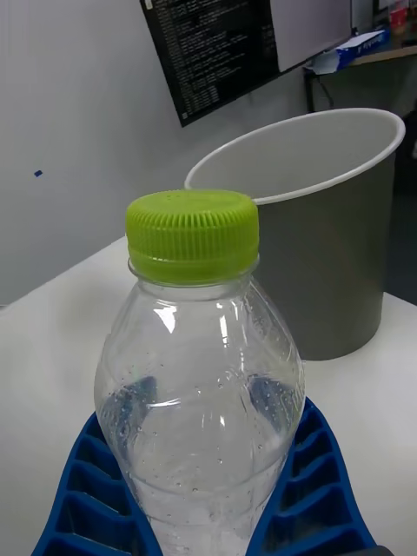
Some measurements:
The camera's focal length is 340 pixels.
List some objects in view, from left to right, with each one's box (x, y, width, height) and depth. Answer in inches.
1. black monitor screen: [141, 0, 138, 126], 55.2 in
2. gray trash bin: [185, 109, 220, 251], 9.9 in

